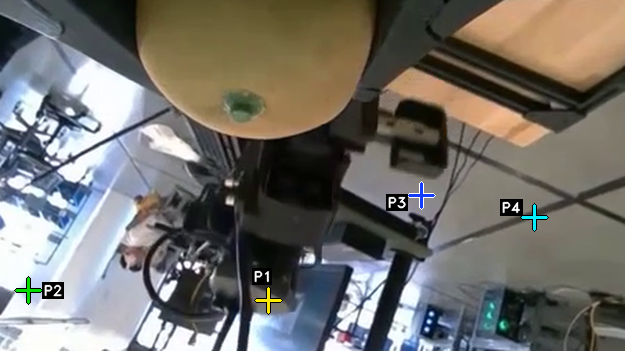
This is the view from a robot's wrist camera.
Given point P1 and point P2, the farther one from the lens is point P2.
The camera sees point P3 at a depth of 3.35 m.
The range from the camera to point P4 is 3.02 m.
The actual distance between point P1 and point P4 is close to 3.11 m.
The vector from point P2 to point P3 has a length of 4.18 m.
